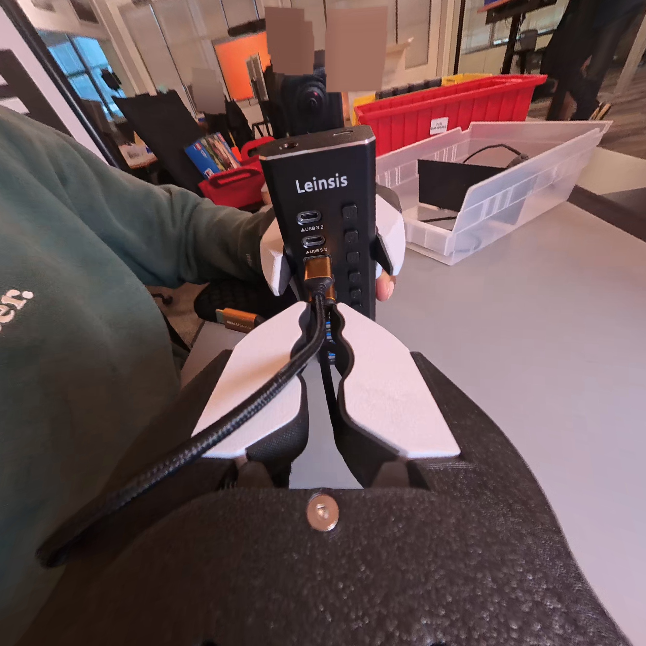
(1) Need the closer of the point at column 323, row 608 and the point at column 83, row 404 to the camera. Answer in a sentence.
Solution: The nearer one is the point at column 323, row 608.
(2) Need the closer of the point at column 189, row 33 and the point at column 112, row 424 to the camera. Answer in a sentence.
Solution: The nearer one is the point at column 112, row 424.
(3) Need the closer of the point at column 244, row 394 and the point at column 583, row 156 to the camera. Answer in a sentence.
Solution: The nearer one is the point at column 244, row 394.
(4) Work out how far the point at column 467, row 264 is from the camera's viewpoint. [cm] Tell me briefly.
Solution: Depth: 35.7 centimetres.
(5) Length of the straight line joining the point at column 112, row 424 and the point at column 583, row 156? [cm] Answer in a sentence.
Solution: The distance is about 63.2 centimetres.
